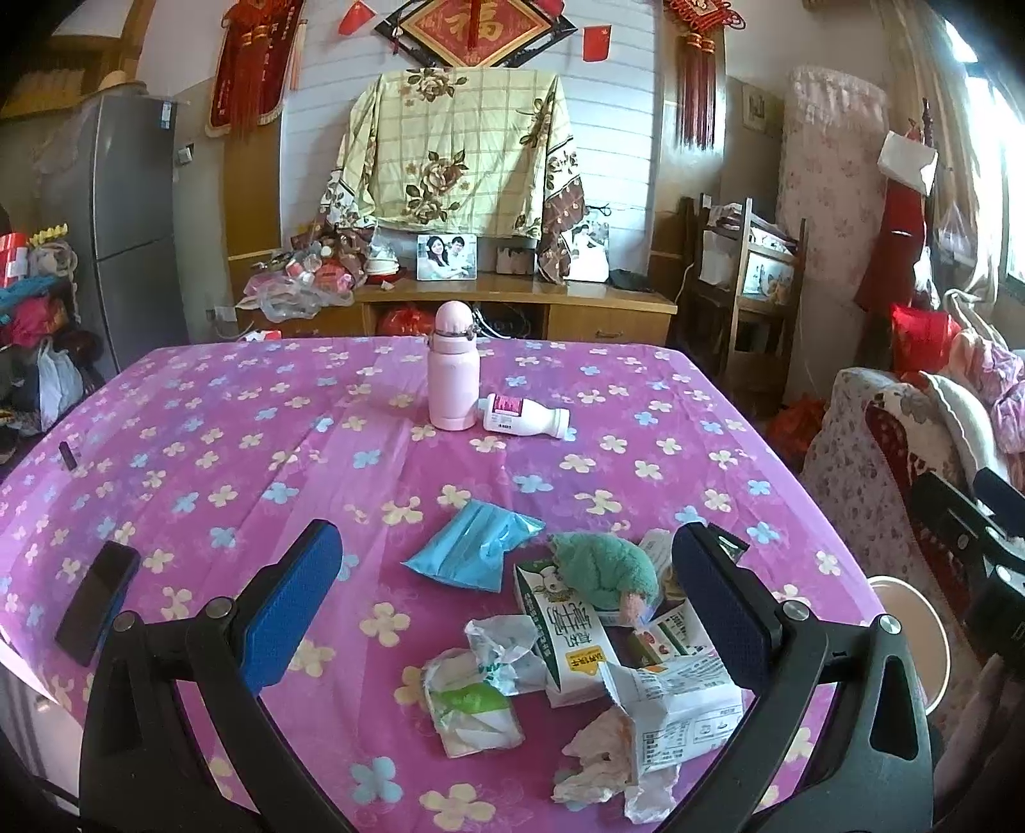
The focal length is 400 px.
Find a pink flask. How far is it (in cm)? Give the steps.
Location: (454, 375)
Opposite edges: (453, 300), (453, 431)
Apparent size = 431 − 300 = 131 px
Real size ≈ 17.1 cm
Distance from the camera = focal length × real size ÷ apparent size = 400 × 17.1 ÷ 131 = 52.2 cm
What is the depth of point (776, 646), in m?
0.05
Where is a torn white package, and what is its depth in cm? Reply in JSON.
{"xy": [669, 708], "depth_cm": 17.0}
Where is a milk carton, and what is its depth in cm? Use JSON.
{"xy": [567, 631], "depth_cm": 24.5}
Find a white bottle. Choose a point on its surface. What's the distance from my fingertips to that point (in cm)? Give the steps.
Where the fingertips would meet: at (507, 521), depth ≈ 13.1 cm
White bottle: at (525, 416), depth ≈ 50.2 cm
Ahead = object depth − fingertip depth = 50.2 − 13.1 = 37.1 cm
Right of the fingertips ≈ 2.3 cm
Down from the fingertips ≈ -3.7 cm
Straight-line distance = √(ahead² + right² + down²) = √(37.1² + 2.3² + (-3.7)²) = 37.4 cm
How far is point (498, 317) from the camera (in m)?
1.61
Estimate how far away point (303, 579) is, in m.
0.09
